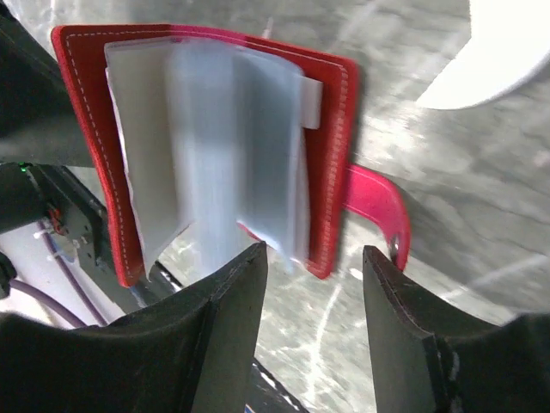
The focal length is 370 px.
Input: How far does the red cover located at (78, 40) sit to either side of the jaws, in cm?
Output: 8.1 centimetres to the left
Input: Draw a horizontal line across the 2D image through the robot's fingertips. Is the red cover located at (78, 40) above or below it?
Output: above
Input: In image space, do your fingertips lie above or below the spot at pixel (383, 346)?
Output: above
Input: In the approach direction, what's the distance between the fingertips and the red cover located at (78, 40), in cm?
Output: 4.4 centimetres
